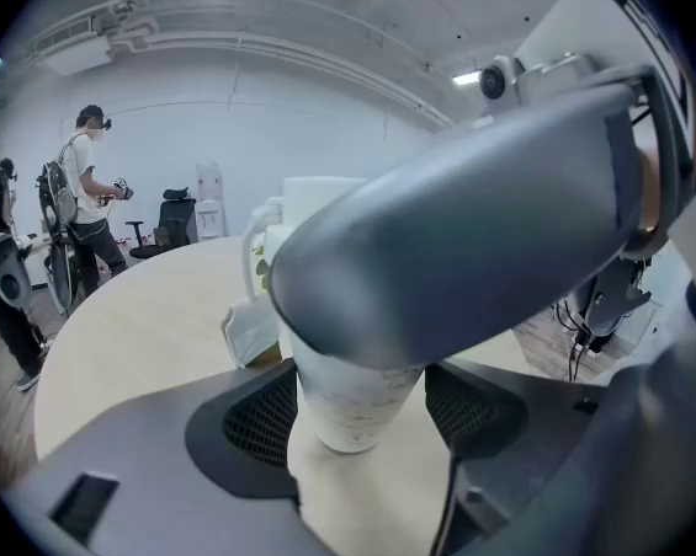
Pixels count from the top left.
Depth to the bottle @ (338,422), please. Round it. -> 9 cm
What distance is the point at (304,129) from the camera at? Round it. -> 205 cm
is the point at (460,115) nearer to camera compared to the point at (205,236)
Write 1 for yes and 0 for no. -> 0
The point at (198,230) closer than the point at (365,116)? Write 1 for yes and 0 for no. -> 1
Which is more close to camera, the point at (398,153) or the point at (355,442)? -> the point at (355,442)
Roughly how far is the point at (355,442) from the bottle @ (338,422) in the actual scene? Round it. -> 3 cm
